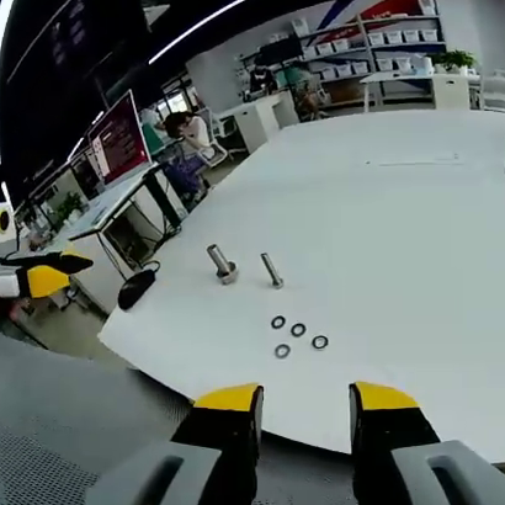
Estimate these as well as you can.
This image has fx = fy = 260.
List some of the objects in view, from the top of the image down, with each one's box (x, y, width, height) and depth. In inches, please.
- white storage bin: [352, 62, 18, 13]; 136.0 in
- white chair: [431, 75, 40, 35]; 97.2 in
- black computer mouse: [117, 269, 39, 41]; 19.0 in

